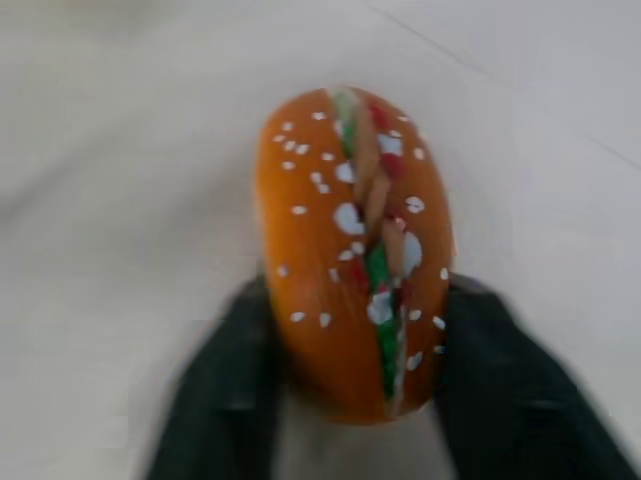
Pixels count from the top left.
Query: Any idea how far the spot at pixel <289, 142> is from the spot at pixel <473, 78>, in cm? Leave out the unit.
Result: 11.1
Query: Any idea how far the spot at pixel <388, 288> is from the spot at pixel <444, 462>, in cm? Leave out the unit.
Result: 3.9
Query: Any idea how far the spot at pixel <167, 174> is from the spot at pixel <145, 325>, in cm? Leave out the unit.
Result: 4.4
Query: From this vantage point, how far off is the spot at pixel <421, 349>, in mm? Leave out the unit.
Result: 71
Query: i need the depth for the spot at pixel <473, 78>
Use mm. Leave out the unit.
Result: 156
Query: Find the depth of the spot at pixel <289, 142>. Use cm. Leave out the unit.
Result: 8.1
